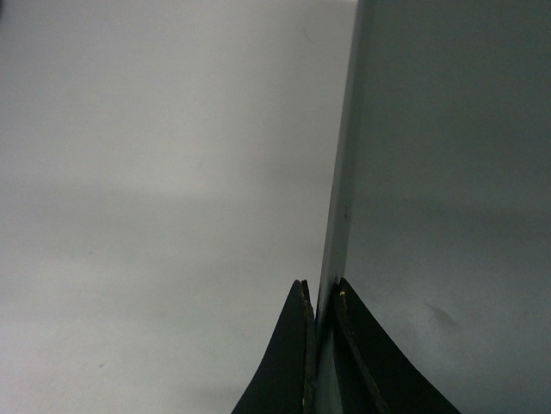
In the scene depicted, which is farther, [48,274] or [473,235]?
[48,274]

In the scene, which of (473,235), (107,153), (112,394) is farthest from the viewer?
(107,153)

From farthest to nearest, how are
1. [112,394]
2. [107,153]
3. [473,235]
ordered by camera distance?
1. [107,153]
2. [112,394]
3. [473,235]

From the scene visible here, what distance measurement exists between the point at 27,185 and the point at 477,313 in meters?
0.220

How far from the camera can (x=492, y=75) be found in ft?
0.400

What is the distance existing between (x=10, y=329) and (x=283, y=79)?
19.8 cm

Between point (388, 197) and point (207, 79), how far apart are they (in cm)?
15.4

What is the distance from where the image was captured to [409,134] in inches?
4.54

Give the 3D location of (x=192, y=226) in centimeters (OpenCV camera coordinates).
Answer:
(-4.9, 0.6, 18.5)

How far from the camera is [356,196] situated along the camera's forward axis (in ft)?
0.413

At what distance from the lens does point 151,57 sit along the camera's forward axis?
21.9cm

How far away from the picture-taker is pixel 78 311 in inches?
6.65

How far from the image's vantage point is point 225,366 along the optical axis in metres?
0.163

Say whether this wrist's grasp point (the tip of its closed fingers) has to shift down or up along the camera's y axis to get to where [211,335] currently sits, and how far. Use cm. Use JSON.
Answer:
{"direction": "down", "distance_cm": 3.6}

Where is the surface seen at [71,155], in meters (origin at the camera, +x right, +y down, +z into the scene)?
(-0.119, -0.033, 0.195)

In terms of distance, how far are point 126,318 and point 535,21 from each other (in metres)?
0.213

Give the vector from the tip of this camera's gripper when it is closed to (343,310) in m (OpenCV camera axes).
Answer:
(0.006, 0.001, -0.016)

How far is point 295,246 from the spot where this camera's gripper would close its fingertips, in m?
0.068

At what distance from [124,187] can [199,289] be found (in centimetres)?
7.1

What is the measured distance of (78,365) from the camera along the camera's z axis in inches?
6.35

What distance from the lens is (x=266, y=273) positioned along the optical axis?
0.171m

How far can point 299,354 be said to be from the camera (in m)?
0.071

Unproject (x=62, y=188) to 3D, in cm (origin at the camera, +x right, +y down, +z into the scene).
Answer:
(-12.1, -1.4, 18.8)

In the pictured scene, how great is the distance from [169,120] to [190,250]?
8.1 centimetres

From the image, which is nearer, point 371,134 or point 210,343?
point 371,134

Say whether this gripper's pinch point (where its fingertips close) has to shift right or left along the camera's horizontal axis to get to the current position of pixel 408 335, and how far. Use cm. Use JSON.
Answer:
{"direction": "right", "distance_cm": 2.9}

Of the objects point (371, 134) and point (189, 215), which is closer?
point (371, 134)
